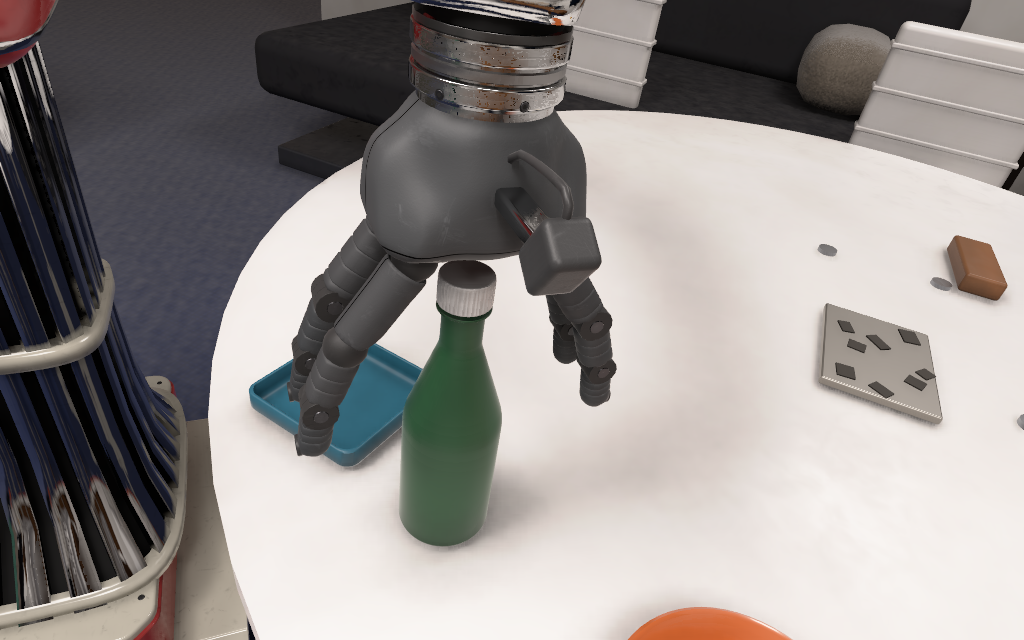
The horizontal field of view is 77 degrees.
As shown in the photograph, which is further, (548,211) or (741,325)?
(741,325)

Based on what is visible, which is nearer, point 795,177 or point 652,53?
point 795,177

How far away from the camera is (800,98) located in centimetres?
248.1

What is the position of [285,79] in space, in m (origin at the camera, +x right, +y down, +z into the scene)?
(-0.806, -0.856, 2.276)

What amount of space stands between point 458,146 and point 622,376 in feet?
1.154

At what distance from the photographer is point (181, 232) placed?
2057mm

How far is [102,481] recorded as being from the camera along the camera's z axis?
83.6 centimetres

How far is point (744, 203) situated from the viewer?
88.3 cm

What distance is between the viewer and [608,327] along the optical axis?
1.021 ft

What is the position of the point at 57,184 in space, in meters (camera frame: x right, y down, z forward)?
(-0.493, -0.147, 0.693)

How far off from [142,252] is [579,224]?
2.087 meters

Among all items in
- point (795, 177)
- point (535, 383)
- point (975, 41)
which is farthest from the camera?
point (975, 41)

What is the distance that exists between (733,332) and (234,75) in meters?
3.466

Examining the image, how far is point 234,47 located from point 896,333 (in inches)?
159.86

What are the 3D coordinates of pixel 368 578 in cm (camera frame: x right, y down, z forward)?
(-8.2, 14.8, 36.5)

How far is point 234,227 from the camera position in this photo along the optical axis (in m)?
2.124

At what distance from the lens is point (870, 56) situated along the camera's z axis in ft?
7.121

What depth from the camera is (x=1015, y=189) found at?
9.879 feet

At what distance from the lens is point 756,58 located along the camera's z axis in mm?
2654

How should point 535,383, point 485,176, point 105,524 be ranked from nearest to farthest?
point 485,176
point 535,383
point 105,524

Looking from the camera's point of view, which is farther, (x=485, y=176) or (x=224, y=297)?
(x=224, y=297)

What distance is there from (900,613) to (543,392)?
274 millimetres

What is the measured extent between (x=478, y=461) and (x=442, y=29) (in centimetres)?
22.0
